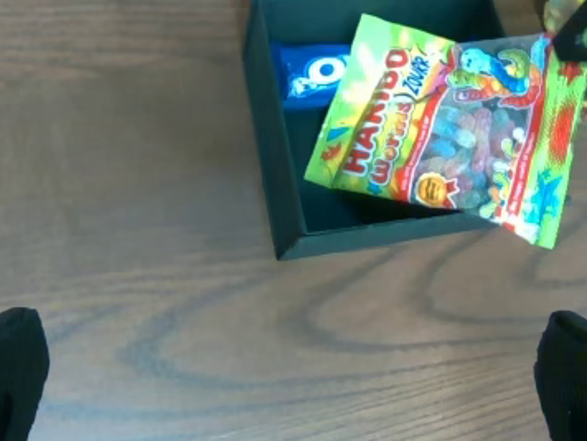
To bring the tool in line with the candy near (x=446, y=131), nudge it right.
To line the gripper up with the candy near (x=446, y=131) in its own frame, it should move 11.0 centimeters right and 7.9 centimeters down.
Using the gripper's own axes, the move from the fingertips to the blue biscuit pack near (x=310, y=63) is 1.9 centimeters right, 5.4 centimeters down and 33.9 centimeters forward.
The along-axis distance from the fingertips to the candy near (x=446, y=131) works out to 26.6 centimeters.
